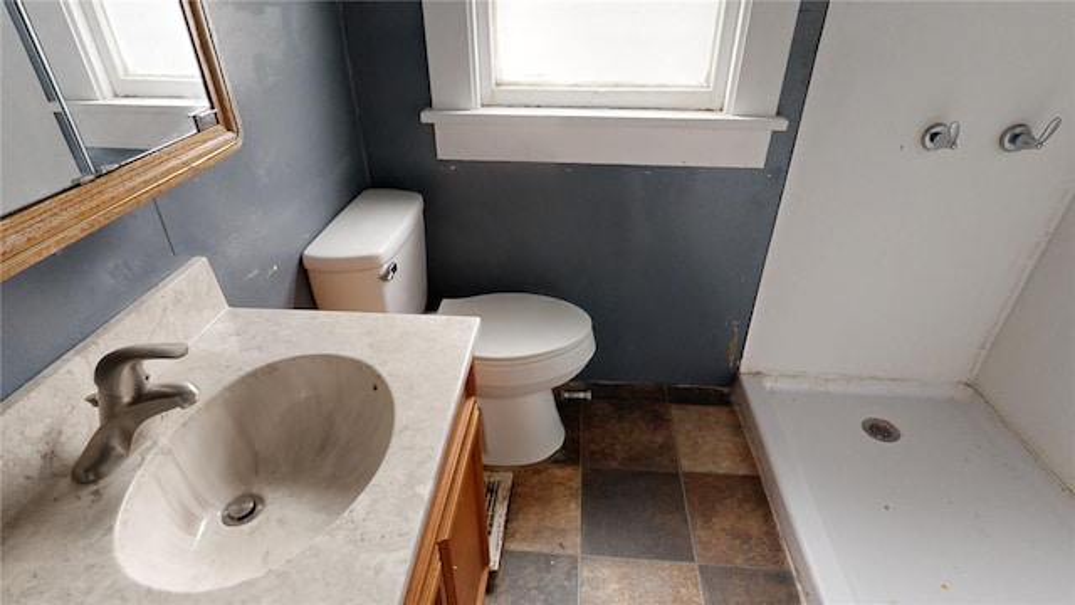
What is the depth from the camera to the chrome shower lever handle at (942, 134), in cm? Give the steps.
Edge pixels: (921, 136), (959, 136)
True size parallel to the image plane: about 10.1 cm
Apparent size = 959 - 921 = 38 px
Focal length: about 570 px
Depth = focal length * true size / apparent size = 570 * 10.1 / 38 = 151.5 cm
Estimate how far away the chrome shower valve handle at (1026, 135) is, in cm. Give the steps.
Edge pixels: (999, 139), (1058, 129)
True size parallel to the image plane: about 15.6 cm
Apparent size = sqrt((1058 - 999)^2 + (139 - 129)^2) = 60 px
Depth = focal length * true size / apparent size = 570 * 15.6 / 60 = 148.2 cm
